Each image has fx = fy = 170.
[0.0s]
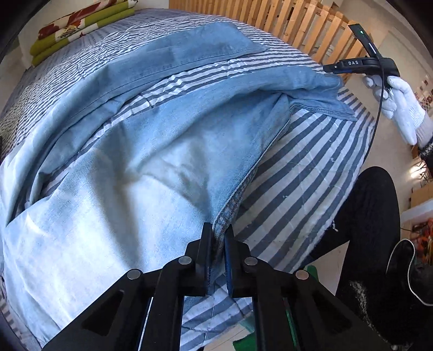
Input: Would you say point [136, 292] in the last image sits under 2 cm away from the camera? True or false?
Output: false
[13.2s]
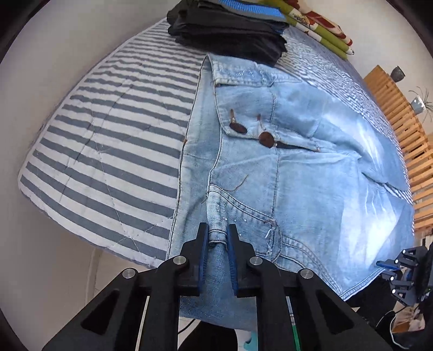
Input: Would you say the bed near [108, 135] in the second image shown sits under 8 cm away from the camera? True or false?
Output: false
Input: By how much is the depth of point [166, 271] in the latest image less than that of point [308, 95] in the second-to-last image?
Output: 21.1 cm
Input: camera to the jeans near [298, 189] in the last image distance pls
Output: 21.0 cm
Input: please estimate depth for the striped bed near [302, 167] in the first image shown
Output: 22.2 cm
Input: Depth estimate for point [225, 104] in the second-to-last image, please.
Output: 22.3 cm
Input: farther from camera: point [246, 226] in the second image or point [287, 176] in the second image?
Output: point [287, 176] in the second image
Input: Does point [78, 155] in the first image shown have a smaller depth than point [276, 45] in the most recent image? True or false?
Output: true
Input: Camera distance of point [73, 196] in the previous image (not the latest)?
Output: 12.4 cm
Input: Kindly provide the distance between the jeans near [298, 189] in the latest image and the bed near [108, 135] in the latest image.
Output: 26.4 cm
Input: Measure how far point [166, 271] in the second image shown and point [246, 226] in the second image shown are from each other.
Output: 11.7 cm
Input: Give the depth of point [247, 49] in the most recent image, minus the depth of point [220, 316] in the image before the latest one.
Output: 13.7 cm
